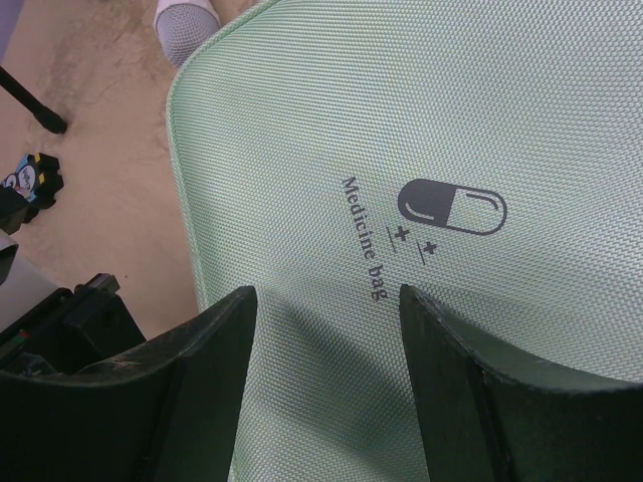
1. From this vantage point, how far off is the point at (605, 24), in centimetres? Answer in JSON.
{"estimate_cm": 13.4}
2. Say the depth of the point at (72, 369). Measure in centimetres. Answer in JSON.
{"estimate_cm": 16.8}
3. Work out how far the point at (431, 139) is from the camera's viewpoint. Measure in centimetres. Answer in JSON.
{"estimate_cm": 15.2}
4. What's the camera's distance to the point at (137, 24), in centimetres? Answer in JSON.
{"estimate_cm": 36.9}
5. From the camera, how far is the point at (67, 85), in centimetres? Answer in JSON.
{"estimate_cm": 40.6}
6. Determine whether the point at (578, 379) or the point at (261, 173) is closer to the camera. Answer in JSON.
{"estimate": "point at (578, 379)"}
